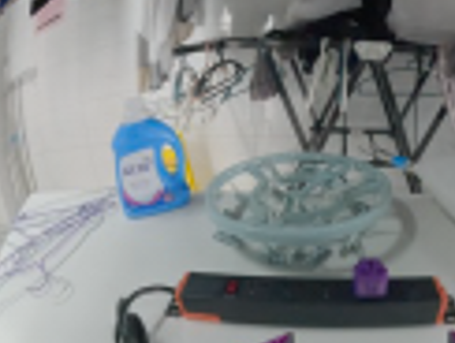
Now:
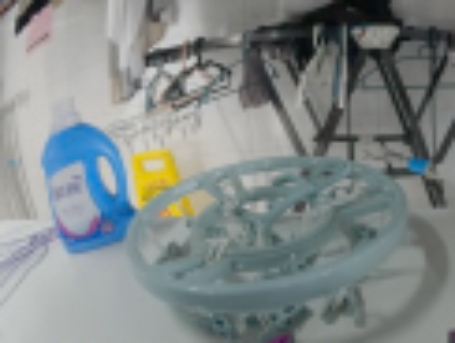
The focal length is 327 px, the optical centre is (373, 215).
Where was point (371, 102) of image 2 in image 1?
[362, 99]
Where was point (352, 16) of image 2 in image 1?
[354, 31]
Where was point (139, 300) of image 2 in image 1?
[209, 247]
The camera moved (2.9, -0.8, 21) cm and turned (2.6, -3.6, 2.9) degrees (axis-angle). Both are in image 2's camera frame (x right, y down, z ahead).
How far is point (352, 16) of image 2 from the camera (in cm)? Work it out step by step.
In image 1: (354, 31)
Lens distortion: too large to triangulate
Estimated depth ≈ 82.4 cm
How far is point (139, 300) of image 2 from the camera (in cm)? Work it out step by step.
In image 1: (209, 247)
Lens distortion: too large to triangulate
Estimated depth ≈ 28.2 cm
